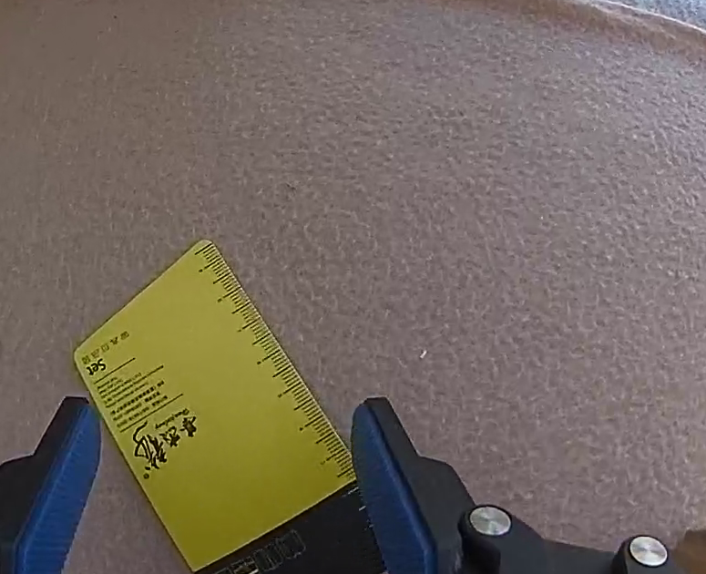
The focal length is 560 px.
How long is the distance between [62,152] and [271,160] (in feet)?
0.23

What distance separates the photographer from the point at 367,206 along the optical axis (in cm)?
15.3

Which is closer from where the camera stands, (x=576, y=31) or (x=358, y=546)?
(x=358, y=546)

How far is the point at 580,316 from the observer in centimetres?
14.6

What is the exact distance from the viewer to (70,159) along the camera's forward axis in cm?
15.7

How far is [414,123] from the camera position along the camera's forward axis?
161mm

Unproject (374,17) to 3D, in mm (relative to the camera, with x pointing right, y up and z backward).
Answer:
(11, 88, -172)

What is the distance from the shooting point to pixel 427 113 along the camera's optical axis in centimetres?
16.2

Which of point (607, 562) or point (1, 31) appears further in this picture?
point (1, 31)

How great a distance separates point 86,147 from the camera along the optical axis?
0.16 metres

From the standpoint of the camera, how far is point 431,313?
14.5cm

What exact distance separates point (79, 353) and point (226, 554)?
0.07 meters

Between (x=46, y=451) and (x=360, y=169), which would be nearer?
(x=46, y=451)

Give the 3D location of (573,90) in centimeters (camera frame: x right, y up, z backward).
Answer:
(7.5, 6.1, -16.6)

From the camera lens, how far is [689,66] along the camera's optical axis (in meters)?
0.17

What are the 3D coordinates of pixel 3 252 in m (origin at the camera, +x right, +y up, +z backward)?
(-0.106, 0.010, -0.148)

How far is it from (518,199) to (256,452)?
3.88 inches

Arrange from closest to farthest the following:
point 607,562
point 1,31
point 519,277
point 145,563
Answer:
point 607,562
point 145,563
point 519,277
point 1,31

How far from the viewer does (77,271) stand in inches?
5.78

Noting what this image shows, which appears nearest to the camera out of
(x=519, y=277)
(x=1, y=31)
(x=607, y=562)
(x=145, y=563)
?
(x=607, y=562)

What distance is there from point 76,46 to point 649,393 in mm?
216

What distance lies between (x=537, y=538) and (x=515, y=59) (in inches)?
5.68

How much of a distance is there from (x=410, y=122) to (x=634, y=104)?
8.0 cm
